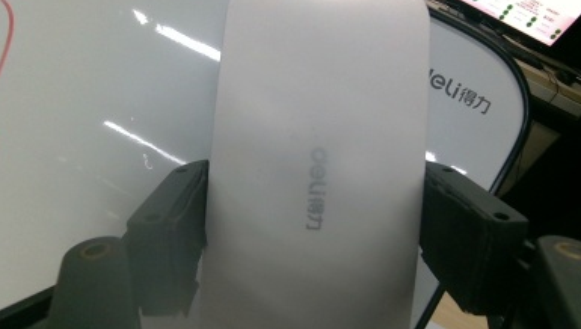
### Which one is less deep in the scene, the point at [153, 228] or the point at [378, 70]?
the point at [153, 228]

### Which one is less deep in the scene, the point at [571, 76] or the white eraser seen at [317, 132]?
the white eraser seen at [317, 132]

### Which one is less deep in the scene, the point at [382, 79] or the point at [50, 91]?
the point at [382, 79]

### Which one is less deep in the scene, the point at [396, 174] or the point at [5, 5]?
the point at [396, 174]

